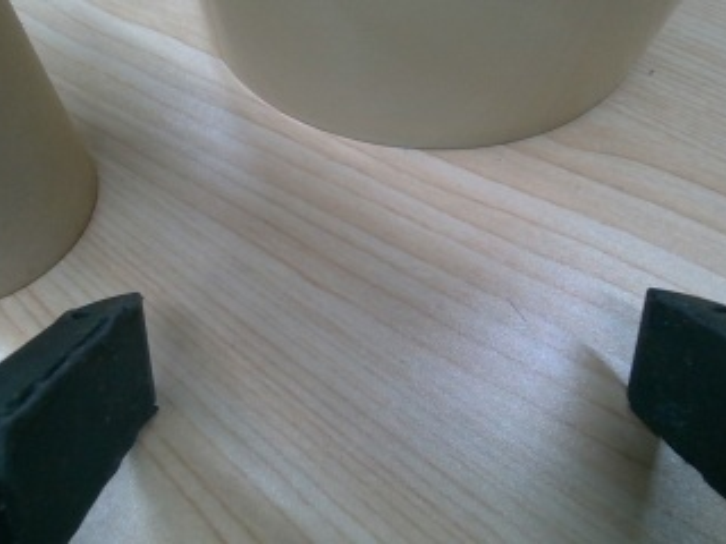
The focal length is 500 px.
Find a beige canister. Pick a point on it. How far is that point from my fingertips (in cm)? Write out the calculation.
Where the fingertips would meet: at (385, 300), depth ~ 11.2 cm
Beige canister: at (402, 73), depth ~ 10.5 cm
Ahead = object depth - fingertip depth = 10.5 - 11.2 = -0.7 cm
Right of the fingertips ~ 0.3 cm
Down from the fingertips ~ -4.9 cm
Distance = sqrt(ahead**2 + right**2 + down**2) = sqrt((-0.7)**2 + 0.3**2 + (-4.9)**2) = 5.0 cm
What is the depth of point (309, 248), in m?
0.111
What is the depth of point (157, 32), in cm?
14.4
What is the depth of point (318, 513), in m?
0.086
